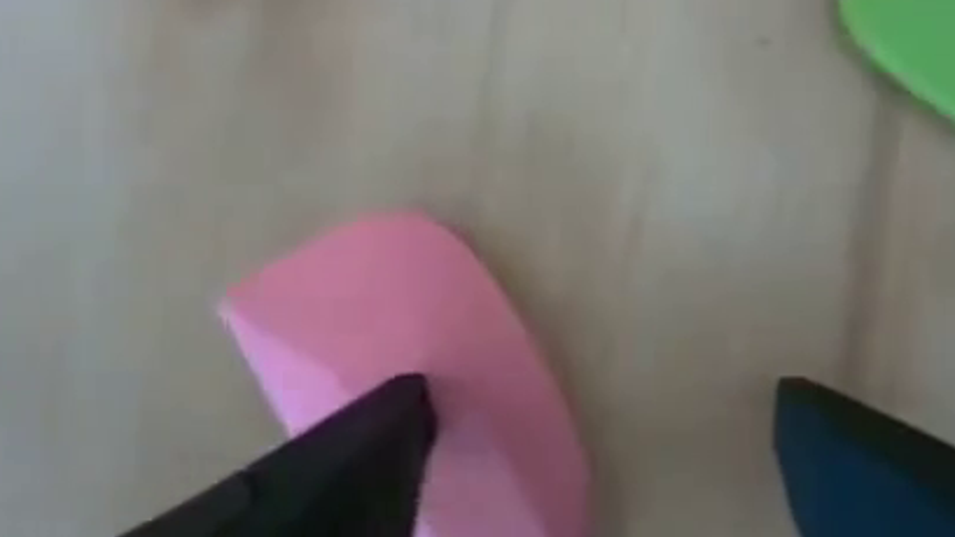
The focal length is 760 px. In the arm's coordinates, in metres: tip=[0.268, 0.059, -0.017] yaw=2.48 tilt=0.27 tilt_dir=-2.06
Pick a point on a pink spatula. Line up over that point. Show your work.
Pink spatula: pixel (381, 304)
Going straight down, the gripper lands at: (601, 407)
Gap right in the image ~ -0.026 m
Gap up in the image ~ 0.018 m
Image right, in the arm's axes = (cos(yaw), sin(yaw)) = (cos(2.48), sin(2.48)) = (-0.789, 0.614)
Image up, in the arm's axes = (-sin(yaw), cos(yaw)) = (-0.614, -0.789)
Move = gap right * image right + gap up * image up = -0.026 * (-0.789, 0.614) + 0.018 * (-0.614, -0.789) = (0.009, -0.030) m
Target = tip + move = (0.268, 0.059) + (0.009, -0.030) = (0.277, 0.029) m
Length of the move = sqrt(0.009**2 + (-0.030)**2) = 0.031 m
Lined up before moving (within 0.02 m)? 0.031 >= 0.02, so no
